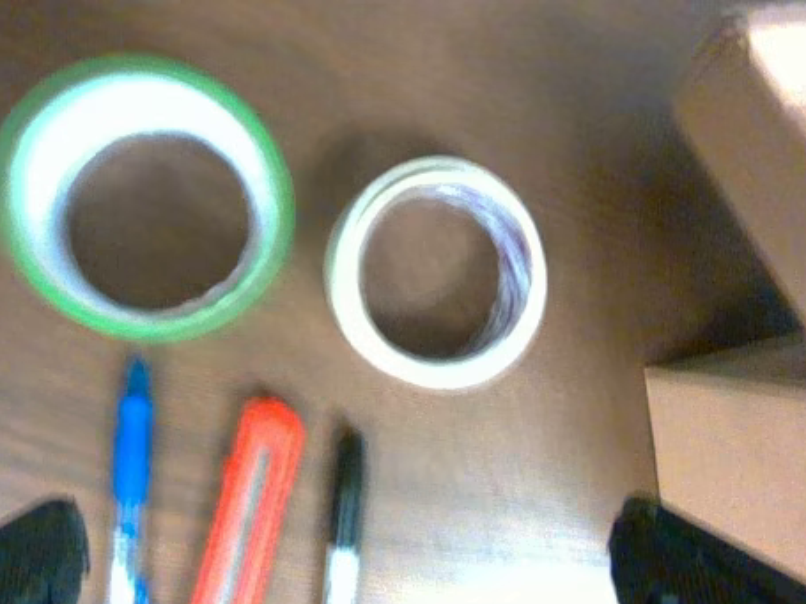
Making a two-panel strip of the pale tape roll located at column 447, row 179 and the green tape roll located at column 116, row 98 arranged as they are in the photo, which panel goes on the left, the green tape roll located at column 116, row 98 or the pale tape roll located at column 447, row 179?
The green tape roll.
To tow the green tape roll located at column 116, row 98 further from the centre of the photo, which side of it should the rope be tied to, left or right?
Left.
